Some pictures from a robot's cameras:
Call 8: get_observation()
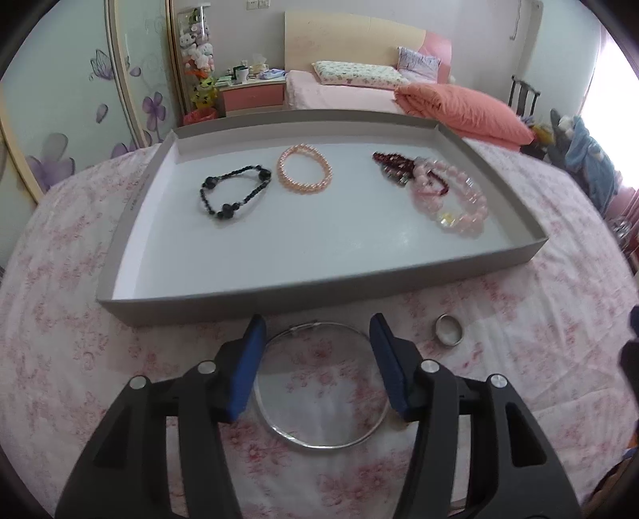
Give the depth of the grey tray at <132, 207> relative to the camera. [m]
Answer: 0.137m.
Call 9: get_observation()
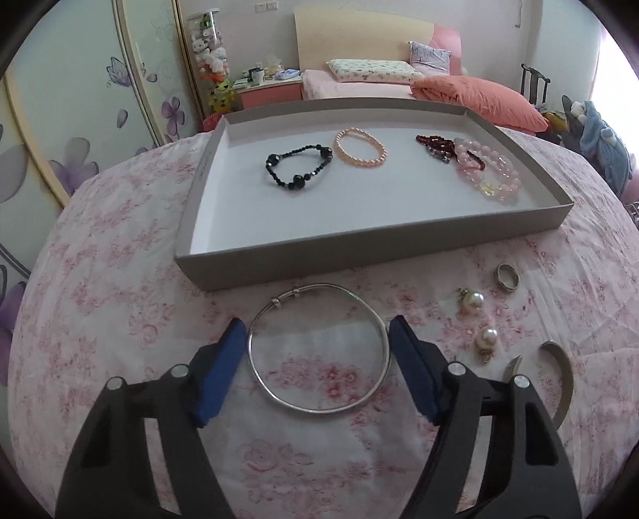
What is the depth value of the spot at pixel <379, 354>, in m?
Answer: 0.112m.
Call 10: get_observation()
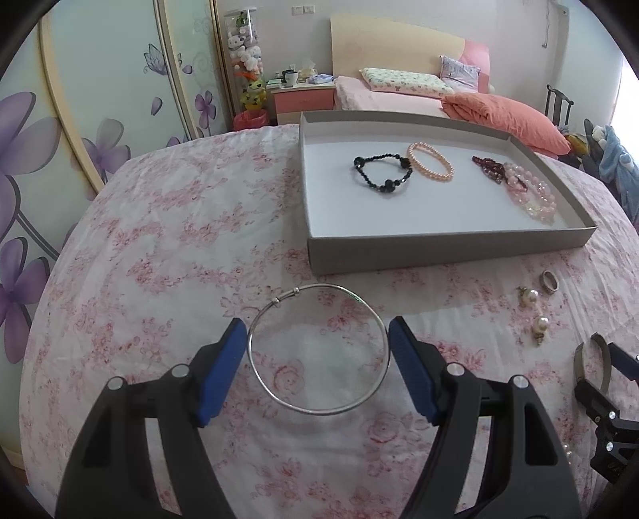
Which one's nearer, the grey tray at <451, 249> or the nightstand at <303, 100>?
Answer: The grey tray.
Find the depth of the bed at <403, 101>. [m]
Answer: 1.180m.
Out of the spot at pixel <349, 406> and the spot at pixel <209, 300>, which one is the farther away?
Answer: The spot at pixel <209, 300>.
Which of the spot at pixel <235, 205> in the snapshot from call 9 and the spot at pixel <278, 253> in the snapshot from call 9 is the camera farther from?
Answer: The spot at pixel <235, 205> in the snapshot from call 9.
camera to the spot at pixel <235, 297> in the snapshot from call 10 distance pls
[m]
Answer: 0.146m.
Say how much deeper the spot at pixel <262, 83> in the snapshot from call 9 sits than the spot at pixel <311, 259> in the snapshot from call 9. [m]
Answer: 1.237m.
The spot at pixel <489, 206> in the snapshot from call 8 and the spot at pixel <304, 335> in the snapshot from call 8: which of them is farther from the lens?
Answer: The spot at pixel <489, 206> in the snapshot from call 8.
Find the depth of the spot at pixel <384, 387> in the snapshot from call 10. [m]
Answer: 0.111m.
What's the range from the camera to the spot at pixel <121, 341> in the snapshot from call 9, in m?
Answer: 0.115m.
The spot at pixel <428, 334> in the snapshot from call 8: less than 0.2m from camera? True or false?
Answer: True.
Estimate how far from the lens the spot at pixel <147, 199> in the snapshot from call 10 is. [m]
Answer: 0.222m.
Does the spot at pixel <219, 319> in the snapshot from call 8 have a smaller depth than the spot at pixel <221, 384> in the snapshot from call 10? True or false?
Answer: False.
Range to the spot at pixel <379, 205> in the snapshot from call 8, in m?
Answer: 0.186m.
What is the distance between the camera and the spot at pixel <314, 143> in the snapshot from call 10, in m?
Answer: 0.257m.
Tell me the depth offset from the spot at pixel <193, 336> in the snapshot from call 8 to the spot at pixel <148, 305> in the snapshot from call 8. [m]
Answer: -0.023m.
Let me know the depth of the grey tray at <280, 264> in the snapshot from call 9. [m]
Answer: 0.123m.
